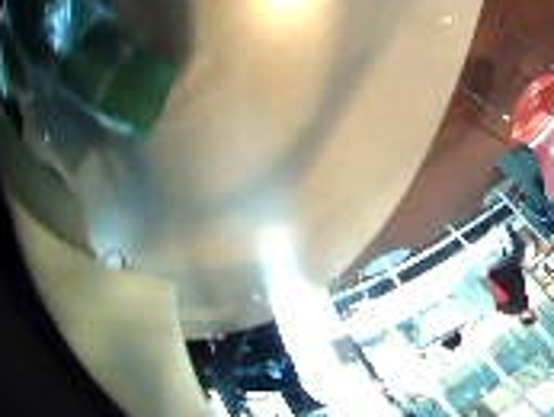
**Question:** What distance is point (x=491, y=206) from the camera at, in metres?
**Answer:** 2.528 metres

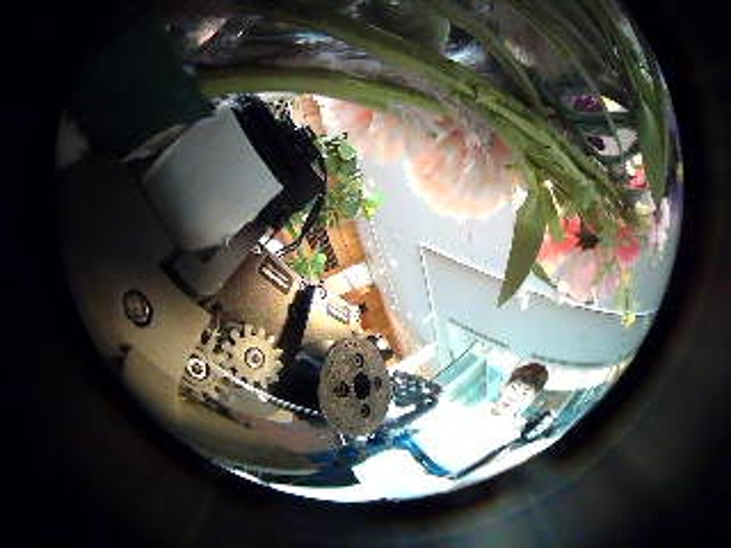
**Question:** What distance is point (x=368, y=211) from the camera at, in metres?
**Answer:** 2.136 metres

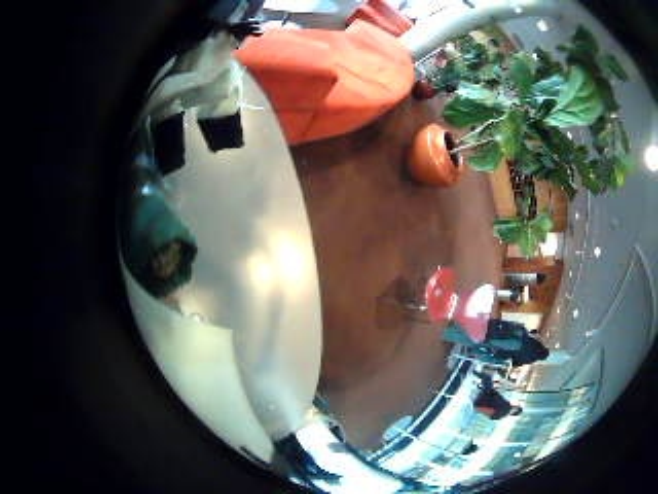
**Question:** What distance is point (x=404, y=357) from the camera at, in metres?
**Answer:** 1.297 metres

